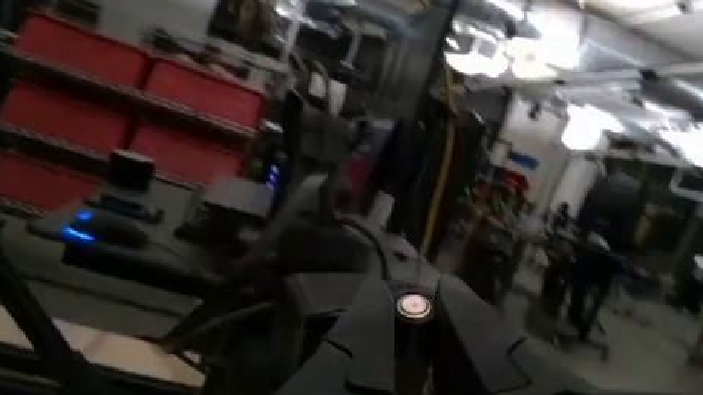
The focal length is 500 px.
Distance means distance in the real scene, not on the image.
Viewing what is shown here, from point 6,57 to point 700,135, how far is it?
578.7cm

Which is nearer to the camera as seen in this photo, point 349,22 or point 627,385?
point 627,385

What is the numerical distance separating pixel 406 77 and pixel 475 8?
3.95m

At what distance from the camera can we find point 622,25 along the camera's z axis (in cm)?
439.3

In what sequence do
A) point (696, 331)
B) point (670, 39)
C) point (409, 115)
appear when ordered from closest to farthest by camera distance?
1. point (409, 115)
2. point (670, 39)
3. point (696, 331)

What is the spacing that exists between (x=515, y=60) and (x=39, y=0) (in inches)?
153.51

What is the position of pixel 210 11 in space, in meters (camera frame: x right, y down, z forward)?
(-1.080, -1.424, 3.854)

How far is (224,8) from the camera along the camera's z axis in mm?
4120

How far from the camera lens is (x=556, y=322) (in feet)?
14.37

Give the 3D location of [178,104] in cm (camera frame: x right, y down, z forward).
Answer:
(-77.8, -41.5, 225.2)

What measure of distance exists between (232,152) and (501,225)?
2858mm

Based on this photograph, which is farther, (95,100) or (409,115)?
(95,100)

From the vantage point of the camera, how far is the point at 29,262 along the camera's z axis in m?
2.36

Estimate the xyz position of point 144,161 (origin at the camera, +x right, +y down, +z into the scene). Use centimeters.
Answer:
(-48.5, -8.4, 117.1)

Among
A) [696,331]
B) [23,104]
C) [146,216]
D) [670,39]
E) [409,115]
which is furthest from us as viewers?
[696,331]

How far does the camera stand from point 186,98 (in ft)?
7.49

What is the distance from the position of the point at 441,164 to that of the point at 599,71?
406.5cm

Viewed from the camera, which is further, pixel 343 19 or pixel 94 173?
pixel 343 19

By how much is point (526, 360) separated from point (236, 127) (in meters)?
2.35

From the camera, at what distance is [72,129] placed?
87.85 inches

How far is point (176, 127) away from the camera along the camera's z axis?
2.33 meters

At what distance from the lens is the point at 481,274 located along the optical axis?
4541 mm

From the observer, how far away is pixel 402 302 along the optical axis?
3.60 inches
